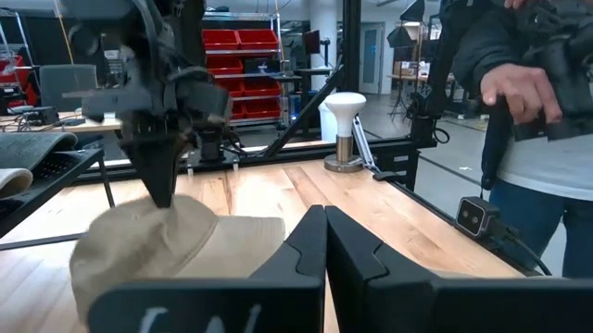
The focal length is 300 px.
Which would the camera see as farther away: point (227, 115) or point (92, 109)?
point (227, 115)

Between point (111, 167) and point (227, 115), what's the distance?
approximately 0.533 metres

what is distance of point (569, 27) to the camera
approximately 0.356 metres

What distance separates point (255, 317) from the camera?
approximately 0.034 metres

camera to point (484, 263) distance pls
approximately 0.380 metres

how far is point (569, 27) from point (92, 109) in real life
approximately 0.517 metres

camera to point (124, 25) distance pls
approximately 0.250 metres

